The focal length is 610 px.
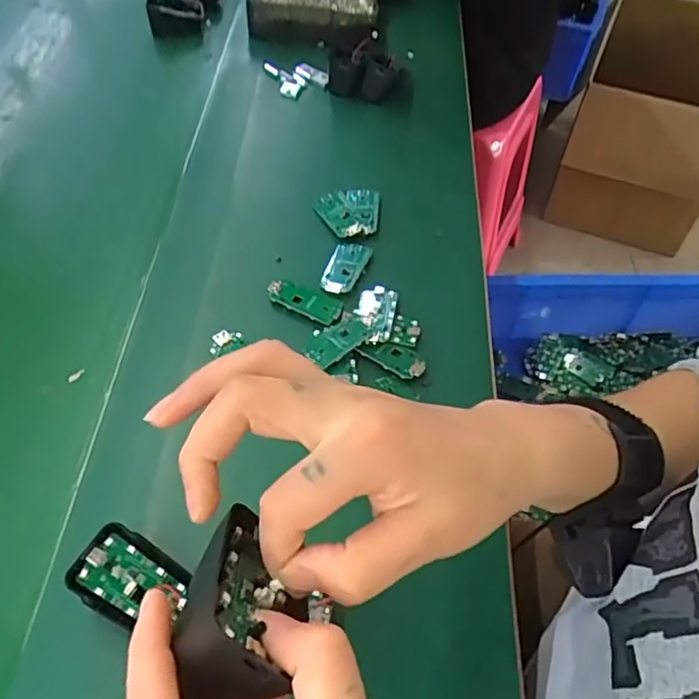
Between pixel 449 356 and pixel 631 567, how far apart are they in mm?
250

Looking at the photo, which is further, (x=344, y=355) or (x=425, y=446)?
(x=344, y=355)

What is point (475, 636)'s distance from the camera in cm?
38.8

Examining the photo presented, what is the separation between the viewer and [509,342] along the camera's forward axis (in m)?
0.984

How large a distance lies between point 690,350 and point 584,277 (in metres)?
0.248

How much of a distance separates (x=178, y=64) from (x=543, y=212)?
1098 millimetres

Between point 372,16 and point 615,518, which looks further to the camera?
point 372,16

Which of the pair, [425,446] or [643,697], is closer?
[425,446]

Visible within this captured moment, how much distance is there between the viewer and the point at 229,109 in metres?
0.692

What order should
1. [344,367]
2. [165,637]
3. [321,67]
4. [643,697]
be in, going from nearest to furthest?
[165,637] < [643,697] < [344,367] < [321,67]

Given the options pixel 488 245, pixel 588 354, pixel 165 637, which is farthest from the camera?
pixel 488 245

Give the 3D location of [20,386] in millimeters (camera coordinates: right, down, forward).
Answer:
(-260, 29, 481)

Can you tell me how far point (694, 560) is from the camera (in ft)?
0.785

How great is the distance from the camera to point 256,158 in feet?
2.113

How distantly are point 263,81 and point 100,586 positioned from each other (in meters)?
0.599

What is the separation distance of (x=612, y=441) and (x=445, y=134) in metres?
0.494

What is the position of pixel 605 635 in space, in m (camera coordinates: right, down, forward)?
(0.122, 0.136, 0.290)

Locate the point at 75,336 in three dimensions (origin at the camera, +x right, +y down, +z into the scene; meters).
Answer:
(-0.229, -0.011, 0.509)

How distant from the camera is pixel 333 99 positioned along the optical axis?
0.712 metres

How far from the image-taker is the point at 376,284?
535 mm

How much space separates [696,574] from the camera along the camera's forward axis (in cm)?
23.6

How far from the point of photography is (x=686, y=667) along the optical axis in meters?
0.228

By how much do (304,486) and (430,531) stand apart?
0.050m
